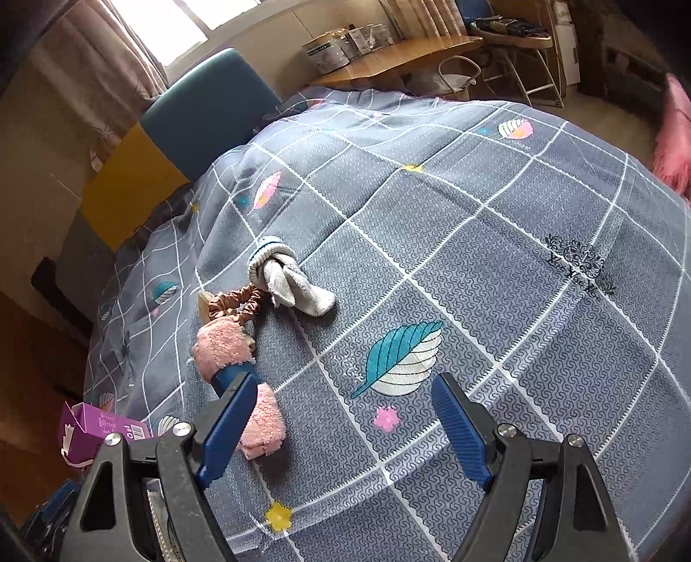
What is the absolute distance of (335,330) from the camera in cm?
23.1

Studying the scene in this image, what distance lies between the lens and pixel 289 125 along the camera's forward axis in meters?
0.458

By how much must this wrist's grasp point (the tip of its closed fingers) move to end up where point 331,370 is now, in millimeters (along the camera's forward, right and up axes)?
(85, -12, -20)

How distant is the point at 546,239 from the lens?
17.2 centimetres

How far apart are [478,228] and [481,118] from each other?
225mm

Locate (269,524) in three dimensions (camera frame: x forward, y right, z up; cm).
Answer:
(16.4, -6.4, -19.3)

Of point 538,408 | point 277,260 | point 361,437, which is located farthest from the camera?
point 277,260

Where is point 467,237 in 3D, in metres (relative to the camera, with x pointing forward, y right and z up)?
(0.209, 0.108, 0.056)

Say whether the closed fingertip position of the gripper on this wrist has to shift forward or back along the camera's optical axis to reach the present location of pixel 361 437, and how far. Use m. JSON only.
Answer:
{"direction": "forward", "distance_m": 0.047}

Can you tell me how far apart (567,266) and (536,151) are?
0.539 feet

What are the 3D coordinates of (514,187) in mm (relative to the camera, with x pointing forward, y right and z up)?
(207, 171, 115)

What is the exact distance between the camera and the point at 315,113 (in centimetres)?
49.0

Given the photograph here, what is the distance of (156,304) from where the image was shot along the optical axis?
1.503 ft

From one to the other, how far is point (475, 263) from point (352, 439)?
16.9 cm

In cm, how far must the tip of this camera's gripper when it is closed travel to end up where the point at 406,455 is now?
8.4

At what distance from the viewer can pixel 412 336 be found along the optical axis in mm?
196

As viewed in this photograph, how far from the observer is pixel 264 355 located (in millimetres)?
252

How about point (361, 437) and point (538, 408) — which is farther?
point (361, 437)

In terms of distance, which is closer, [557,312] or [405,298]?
[557,312]

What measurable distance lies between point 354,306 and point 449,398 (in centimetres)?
14.7

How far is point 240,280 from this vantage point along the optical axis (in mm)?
326

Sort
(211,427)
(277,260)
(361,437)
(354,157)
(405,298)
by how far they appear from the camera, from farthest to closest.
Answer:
(354,157) → (277,260) → (405,298) → (361,437) → (211,427)

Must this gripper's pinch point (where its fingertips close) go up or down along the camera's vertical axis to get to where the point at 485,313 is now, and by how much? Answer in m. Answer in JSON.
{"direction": "up", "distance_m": 0.028}

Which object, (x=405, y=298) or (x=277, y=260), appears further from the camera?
(x=277, y=260)

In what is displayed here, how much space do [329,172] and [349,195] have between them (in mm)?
56

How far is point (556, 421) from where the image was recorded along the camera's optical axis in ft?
0.383

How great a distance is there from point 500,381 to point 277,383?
0.612 ft
